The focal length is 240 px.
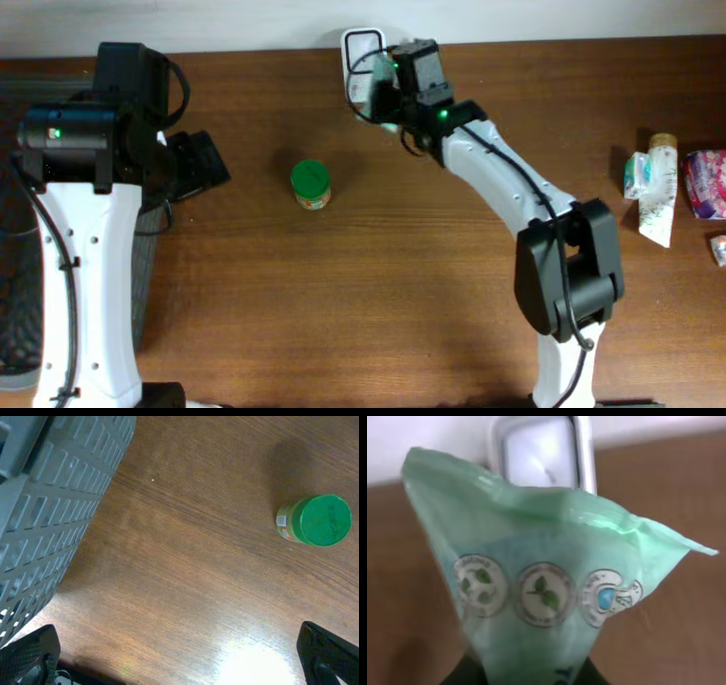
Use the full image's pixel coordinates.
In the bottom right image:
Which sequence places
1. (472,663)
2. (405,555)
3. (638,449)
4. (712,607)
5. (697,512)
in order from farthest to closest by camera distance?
(405,555)
(638,449)
(697,512)
(712,607)
(472,663)

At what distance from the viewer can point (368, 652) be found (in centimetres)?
28.5

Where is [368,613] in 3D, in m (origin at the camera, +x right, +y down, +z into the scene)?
(-0.240, 0.086, 0.305)

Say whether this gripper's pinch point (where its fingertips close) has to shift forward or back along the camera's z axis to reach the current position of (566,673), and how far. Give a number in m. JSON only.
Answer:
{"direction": "back", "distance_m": 0.035}

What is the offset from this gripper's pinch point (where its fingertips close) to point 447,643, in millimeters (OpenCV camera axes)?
(-102, 70, 168)

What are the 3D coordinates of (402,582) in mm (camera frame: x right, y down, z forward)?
(-193, 43, 307)

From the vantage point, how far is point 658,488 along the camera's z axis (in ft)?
0.853

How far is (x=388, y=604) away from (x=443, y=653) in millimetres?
113

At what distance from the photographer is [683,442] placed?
0.271 m

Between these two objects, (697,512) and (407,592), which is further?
(407,592)

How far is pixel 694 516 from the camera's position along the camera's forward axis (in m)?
0.241

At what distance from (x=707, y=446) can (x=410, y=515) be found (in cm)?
38.2

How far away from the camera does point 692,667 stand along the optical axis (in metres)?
0.201

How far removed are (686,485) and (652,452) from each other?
0.173ft

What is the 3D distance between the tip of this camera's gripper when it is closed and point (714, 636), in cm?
18.3

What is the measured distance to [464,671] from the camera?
6.0 centimetres

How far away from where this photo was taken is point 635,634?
219 millimetres

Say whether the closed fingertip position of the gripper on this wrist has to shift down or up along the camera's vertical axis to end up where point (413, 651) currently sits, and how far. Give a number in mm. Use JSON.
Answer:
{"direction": "down", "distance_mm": 84}

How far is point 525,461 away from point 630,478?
0.390 ft

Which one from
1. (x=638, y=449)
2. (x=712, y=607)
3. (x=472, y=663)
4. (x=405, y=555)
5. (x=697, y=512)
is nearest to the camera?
(x=472, y=663)

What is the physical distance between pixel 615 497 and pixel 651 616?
12.6 cm

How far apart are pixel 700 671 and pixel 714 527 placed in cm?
12.4

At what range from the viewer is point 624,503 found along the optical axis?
26.4 centimetres

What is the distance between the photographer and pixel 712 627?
20.7 centimetres

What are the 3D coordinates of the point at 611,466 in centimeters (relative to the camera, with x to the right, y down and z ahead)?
(7.4, -9.5, 28.3)

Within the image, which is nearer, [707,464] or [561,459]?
[561,459]

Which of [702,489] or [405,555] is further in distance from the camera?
[405,555]
